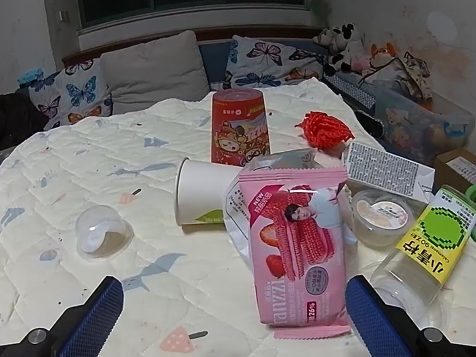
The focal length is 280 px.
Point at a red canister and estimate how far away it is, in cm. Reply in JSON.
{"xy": [240, 127], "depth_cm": 27.9}
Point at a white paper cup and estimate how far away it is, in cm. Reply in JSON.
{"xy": [198, 199], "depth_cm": 25.8}
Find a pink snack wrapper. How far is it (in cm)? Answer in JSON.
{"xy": [297, 250], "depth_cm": 18.1}
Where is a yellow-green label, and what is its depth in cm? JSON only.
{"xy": [428, 245], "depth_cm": 17.4}
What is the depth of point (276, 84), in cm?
148.1
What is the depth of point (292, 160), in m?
0.203
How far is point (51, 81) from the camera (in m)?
1.340
